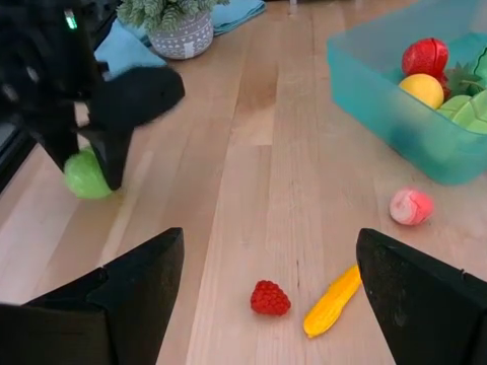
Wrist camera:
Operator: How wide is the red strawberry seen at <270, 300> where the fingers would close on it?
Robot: 2.5cm
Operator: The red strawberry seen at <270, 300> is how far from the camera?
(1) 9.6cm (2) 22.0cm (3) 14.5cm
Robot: 2
